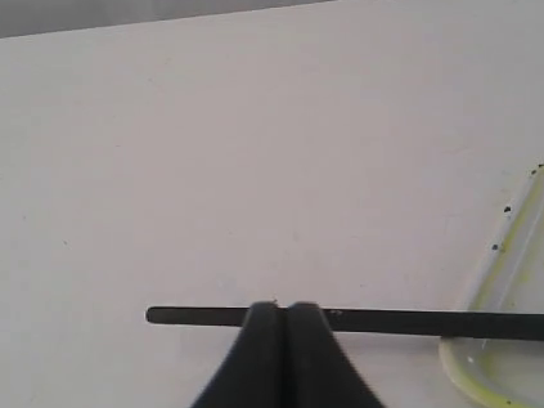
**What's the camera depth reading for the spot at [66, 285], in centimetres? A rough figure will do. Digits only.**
37

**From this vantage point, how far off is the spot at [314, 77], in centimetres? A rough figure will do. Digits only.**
56

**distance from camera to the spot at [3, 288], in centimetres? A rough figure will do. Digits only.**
38

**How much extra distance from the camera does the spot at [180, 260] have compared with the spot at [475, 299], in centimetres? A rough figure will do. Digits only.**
6

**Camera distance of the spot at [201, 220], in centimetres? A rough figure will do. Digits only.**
41

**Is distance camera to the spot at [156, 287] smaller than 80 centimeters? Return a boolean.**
true

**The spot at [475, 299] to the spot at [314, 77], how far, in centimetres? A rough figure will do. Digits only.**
29

